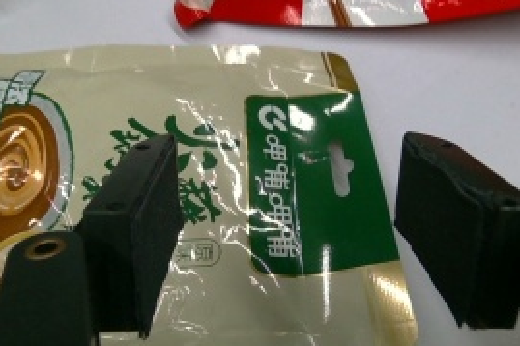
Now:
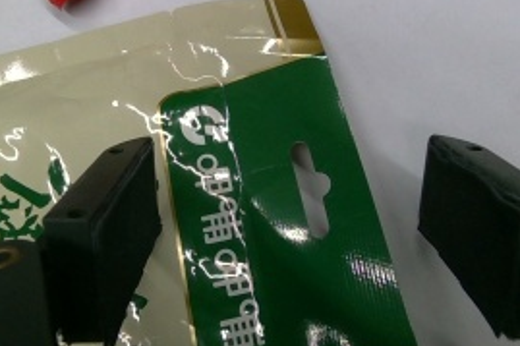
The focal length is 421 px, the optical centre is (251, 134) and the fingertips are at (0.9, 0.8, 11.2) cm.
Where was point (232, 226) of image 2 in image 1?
[283, 181]
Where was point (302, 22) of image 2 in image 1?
[346, 73]
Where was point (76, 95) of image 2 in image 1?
[188, 81]
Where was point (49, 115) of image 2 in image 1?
[169, 88]
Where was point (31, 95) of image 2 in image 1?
[156, 74]
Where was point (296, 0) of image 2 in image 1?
[342, 60]
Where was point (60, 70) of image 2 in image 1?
[177, 64]
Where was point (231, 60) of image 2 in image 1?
[295, 84]
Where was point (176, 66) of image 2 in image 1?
[258, 79]
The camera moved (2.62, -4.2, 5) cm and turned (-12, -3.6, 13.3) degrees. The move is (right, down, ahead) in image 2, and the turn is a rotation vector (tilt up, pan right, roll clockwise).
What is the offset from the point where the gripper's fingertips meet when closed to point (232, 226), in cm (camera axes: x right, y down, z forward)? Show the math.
Match in image 1: (283, 181)
Lens distortion: small
Without the rotation = (283, 181) rotated by (12, 3.6, -13.3) degrees = (309, 81)
Parallax in y = 81 - 226 = -145 px
Pixels from centre = 81 - 134 = -53 px
Depth = (focal length * move down - pixels from centre * move ahead) / parallax = (421 * (-4.2) - (-53) * 5) / (-145) = (-1768.2 - (-265)) / (-145) = -1503.2 / (-145) = 10.4 cm
Right of the camera = (x - centre x) * depth / focal length = (232 - 251) * 10.4 / 421 = -0.5 cm
Down from the camera = (y - centre y) * depth / focal length = (226 - 134) * 10.4 / 421 = 2.3 cm
Offset = (right, down, depth) - fingertips = (-0.5, 2.3, 10.4) - (0.9, 0.8, 11.2) = (-1.4, 1.5, -0.8) cm
Between the fingers? maybe
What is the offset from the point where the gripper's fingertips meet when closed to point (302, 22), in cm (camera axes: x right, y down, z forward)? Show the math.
Match in image 1: (346, 73)
Lens distortion: small
Without the rotation = (346, 73) rotated by (12, 3.6, -13.3) degrees = (352, -48)
Parallax in y = -48 - 22 = -70 px
Pixels from centre = -48 - 134 = -182 px
Depth = (focal length * move down - pixels from centre * move ahead) / parallax = (421 * (-4.2) - (-182) * 5) / (-70) = (-1768.2 - (-910)) / (-70) = -858.2 / (-70) = 12.3 cm
Right of the camera = (x - centre x) * depth / focal length = (302 - 251) * 12.3 / 421 = 1.5 cm
Down from the camera = (y - centre y) * depth / focal length = (22 - 134) * 12.3 / 421 = -3.3 cm
Offset = (right, down, depth) - fingertips = (1.5, -3.3, 12.3) - (0.9, 0.8, 11.2) = (0.6, -4.1, 1.1) cm
Between the fingers? no
